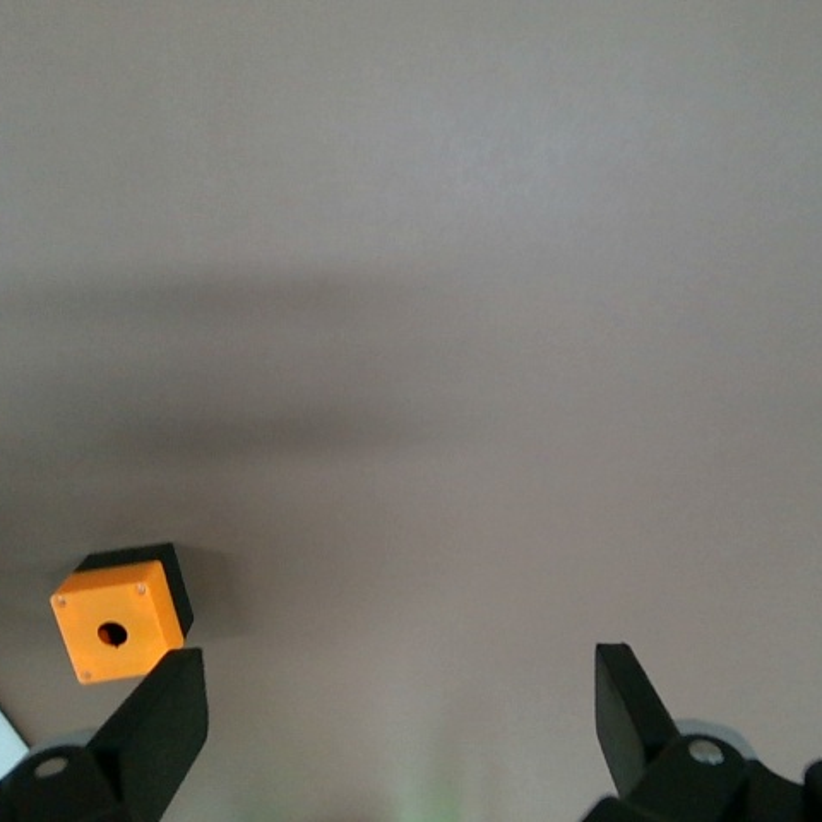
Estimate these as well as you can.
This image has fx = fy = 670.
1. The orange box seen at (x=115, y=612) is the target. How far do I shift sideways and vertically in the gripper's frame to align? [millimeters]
230mm left and 124mm down
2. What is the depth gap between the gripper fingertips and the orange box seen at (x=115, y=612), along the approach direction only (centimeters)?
31.4cm
